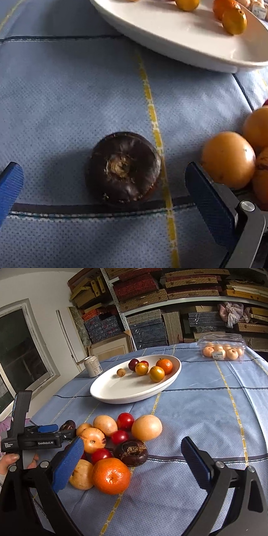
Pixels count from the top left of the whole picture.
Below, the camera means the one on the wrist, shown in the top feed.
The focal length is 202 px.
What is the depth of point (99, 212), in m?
0.10
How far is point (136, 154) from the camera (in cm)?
10.4
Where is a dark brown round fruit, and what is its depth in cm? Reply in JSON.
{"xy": [123, 171], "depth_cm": 10.0}
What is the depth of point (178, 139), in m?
0.14
